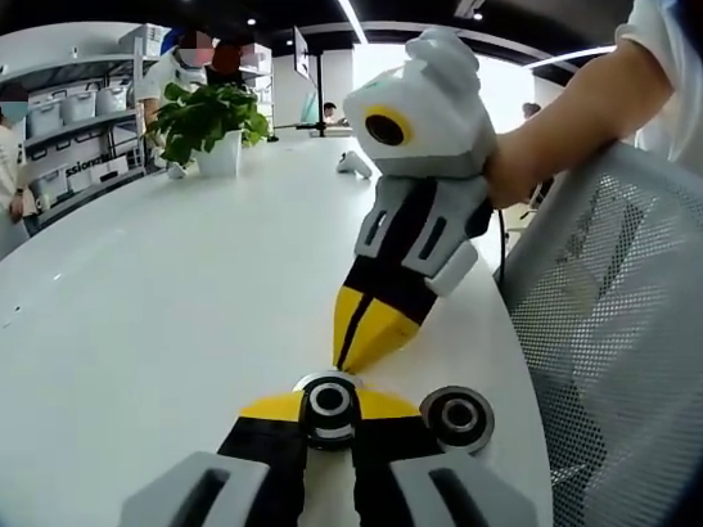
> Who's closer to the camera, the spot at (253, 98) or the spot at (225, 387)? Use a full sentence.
In this photo, of the spot at (253, 98) and the spot at (225, 387), the one closer to the camera is the spot at (225, 387).
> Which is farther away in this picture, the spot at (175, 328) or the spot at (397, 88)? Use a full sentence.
Of the spot at (175, 328) and the spot at (397, 88), the more remote from the camera is the spot at (175, 328).
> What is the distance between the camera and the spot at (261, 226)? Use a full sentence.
The distance between the lens and the spot at (261, 226) is 351 mm.
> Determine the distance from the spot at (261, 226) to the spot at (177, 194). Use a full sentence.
From the spot at (261, 226) to the spot at (177, 194) it is 372 mm.
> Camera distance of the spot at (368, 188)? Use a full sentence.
From where the picture was taken, the spot at (368, 188) is about 529 mm away.
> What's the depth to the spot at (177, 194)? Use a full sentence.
The camera's distance to the spot at (177, 194) comes out to 544 mm.
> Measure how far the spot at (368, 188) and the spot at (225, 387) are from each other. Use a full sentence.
Measured in 3D, the distance from the spot at (368, 188) to the spot at (225, 387) is 464 mm.
